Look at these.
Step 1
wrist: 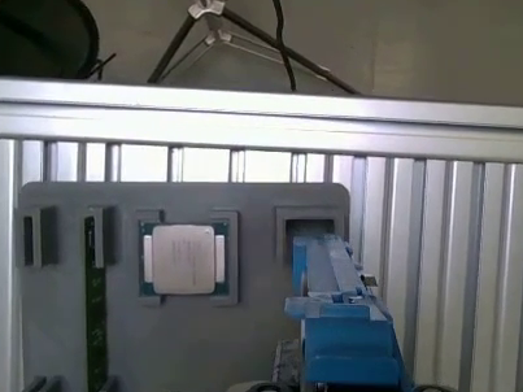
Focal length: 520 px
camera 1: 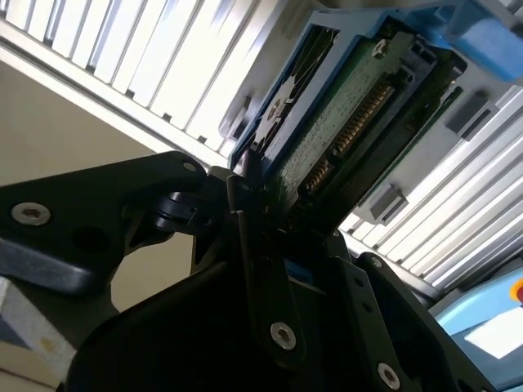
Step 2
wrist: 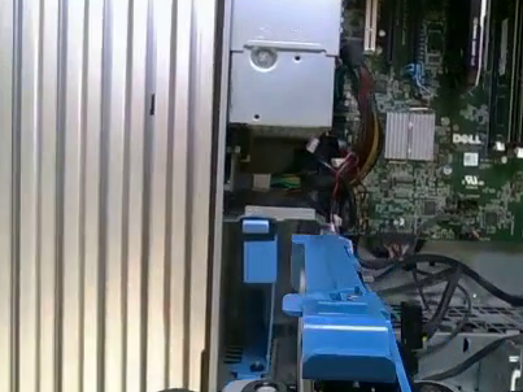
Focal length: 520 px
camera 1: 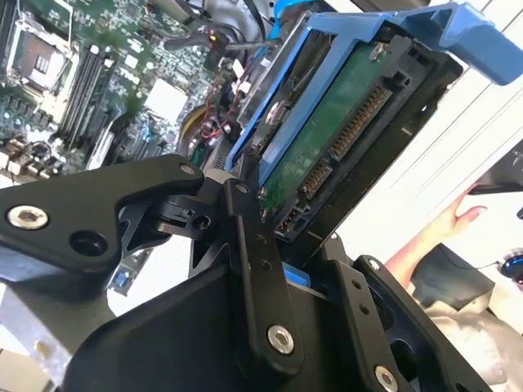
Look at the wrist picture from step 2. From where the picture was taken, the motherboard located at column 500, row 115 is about 46.2 centimetres away.
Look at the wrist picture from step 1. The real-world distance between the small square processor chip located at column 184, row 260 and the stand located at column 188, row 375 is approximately 7.5 centimetres.
